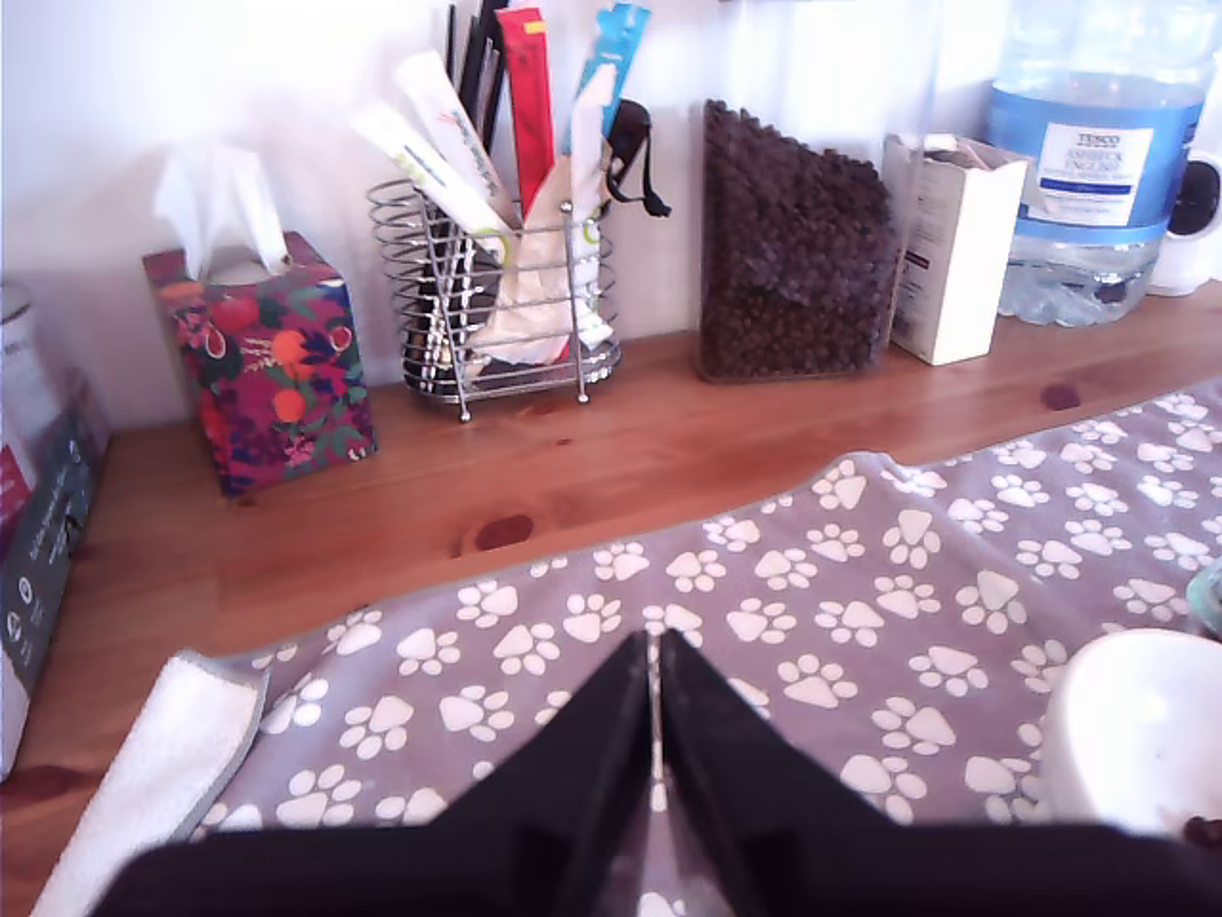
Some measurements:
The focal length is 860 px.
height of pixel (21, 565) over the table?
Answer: 3.9 centimeters
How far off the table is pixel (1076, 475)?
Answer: 0.0 centimeters
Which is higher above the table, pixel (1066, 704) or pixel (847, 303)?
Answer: Pixel (1066, 704)
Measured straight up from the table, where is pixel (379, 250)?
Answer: 10.6 centimeters
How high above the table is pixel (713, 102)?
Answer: 18.8 centimeters
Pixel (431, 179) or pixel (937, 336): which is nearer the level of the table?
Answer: Pixel (937, 336)
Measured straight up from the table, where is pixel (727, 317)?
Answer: 5.5 centimeters
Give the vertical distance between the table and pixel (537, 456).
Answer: 0.0 centimeters
